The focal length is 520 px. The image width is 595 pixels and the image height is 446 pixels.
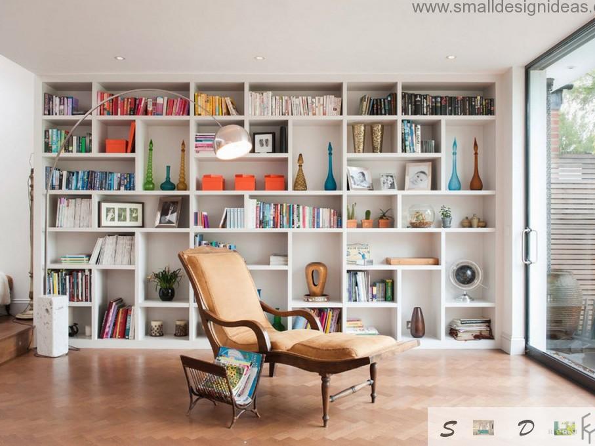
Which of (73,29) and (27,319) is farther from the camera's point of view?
(27,319)

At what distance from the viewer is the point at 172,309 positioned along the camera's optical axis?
5291mm

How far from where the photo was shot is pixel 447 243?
5.30m

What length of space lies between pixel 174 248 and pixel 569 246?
140 inches

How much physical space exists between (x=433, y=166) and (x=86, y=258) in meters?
3.55

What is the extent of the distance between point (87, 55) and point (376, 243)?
322 cm

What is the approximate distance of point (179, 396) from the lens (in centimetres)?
352

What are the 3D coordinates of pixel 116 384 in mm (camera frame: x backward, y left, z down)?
(-3771, 1326, 1183)

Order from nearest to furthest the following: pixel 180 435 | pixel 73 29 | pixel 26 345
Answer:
pixel 180 435, pixel 73 29, pixel 26 345

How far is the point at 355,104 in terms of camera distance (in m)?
5.35

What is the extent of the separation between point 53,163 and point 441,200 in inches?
155

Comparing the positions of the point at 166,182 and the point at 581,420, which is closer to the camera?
the point at 581,420

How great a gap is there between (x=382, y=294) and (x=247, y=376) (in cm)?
233

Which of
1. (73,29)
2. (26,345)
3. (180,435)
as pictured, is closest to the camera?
(180,435)

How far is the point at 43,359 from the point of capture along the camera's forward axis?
4.49 m

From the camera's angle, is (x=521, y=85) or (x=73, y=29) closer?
(x=73, y=29)

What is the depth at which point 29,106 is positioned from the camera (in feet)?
20.2

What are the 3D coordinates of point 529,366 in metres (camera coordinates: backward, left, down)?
(-4.32, -1.92, 1.19)

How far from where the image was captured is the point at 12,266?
596 cm

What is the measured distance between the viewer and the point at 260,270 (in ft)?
17.3

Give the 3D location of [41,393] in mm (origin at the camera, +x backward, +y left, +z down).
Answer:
(-3552, 1769, 1181)

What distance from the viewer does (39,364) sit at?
4.30 meters

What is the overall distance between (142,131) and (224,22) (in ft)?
5.65
